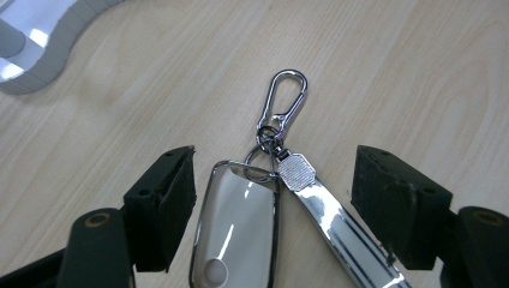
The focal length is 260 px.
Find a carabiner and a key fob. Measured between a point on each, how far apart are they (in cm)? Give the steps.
Carabiner: pixel (283, 118), depth ~ 15.0 cm
Key fob: pixel (235, 238), depth ~ 13.0 cm
Difference across the image ~ 6.7 cm
Depth difference = 15.0 - 13.0 = 2.0 cm
Straight-line distance = sqrt(difference across the image**2 + depth difference**2) = sqrt(6.7**2 + 2.0**2) = 7.0 cm
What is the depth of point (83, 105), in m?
0.166
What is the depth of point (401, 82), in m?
0.153
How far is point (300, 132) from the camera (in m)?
0.150
